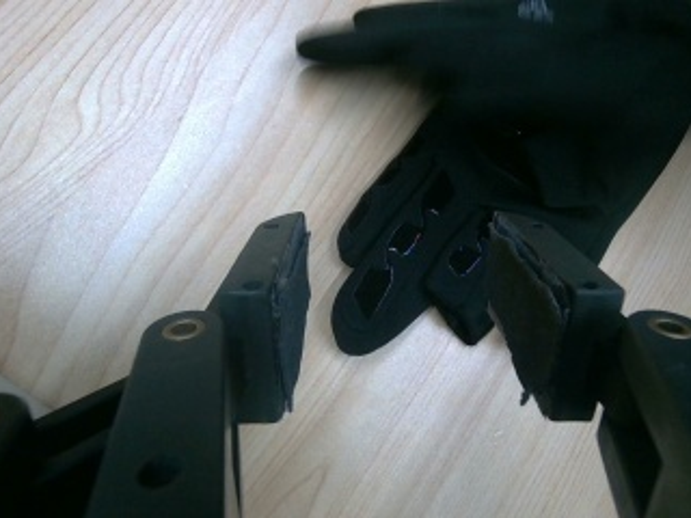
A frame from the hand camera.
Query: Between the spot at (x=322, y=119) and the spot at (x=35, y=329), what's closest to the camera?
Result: spot at (x=35, y=329)
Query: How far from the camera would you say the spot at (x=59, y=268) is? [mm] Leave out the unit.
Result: 171
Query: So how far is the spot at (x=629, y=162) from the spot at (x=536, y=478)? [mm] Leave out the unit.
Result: 144
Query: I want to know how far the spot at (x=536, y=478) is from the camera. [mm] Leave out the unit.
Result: 184
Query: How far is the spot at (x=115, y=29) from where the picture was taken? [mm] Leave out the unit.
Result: 192
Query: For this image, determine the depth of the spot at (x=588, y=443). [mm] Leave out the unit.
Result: 190
